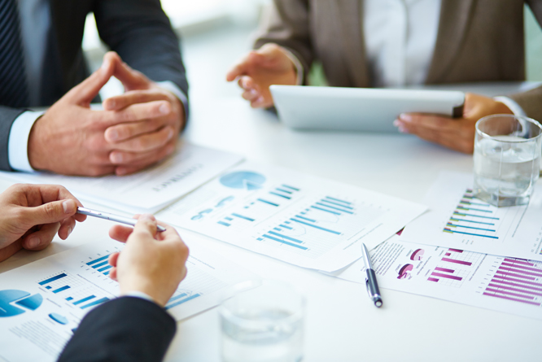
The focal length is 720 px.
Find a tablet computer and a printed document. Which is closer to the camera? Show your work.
Tablet computer: pixel (359, 106), depth ≈ 91.2 cm
Printed document: pixel (291, 215), depth ≈ 79.1 cm
Comparison: 79.1 < 91.2
Closer to the camera: printed document
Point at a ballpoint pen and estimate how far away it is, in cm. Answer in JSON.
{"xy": [112, 217], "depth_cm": 72.8}
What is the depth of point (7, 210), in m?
0.72
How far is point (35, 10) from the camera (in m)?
1.03
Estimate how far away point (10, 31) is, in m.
1.02
